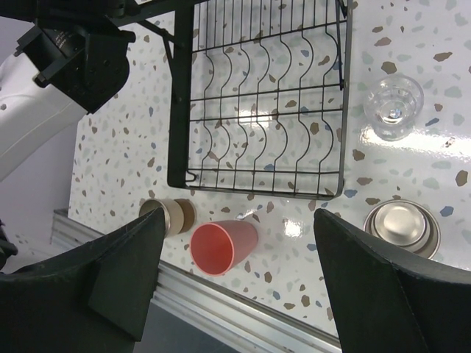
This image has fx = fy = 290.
1. What's the distance from the claw tips to the red-pink cup near (223, 246)? Round it. Write numbers in words.
thirty-four centimetres
2. Identify whether the shiny metal-lined short cup near (401, 224) is left or right of the gripper in the image.
right
3. Estimate depth: the shiny metal-lined short cup near (401, 224). Round it. Write numbers in words.
thirty-nine centimetres
